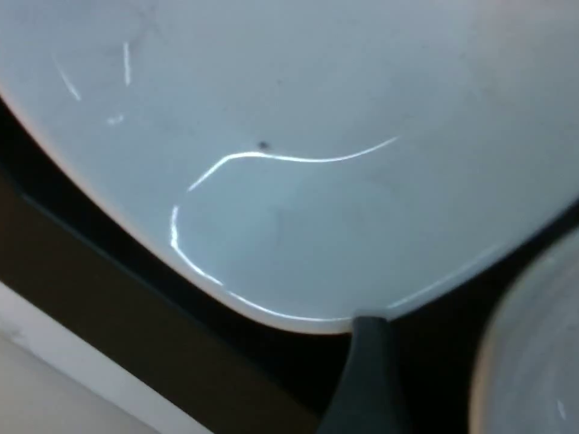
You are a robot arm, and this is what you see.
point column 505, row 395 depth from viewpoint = 145 millimeters
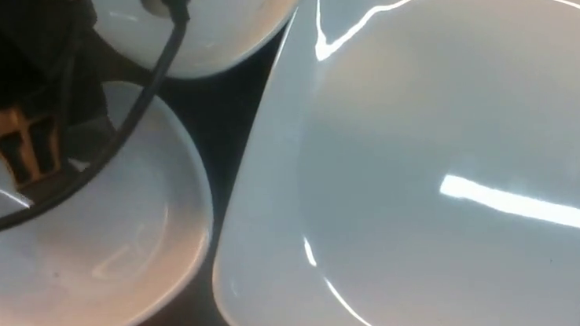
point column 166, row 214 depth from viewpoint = 396 millimeters
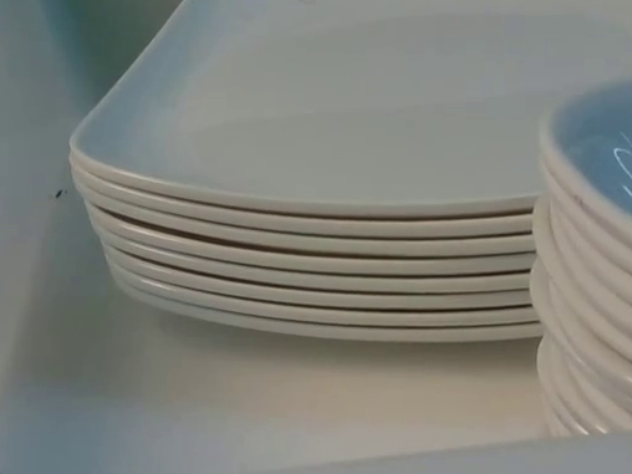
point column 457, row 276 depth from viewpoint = 360 millimeters
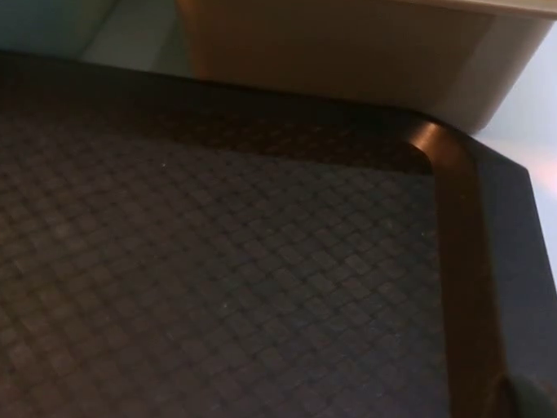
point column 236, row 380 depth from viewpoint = 270 millimeters
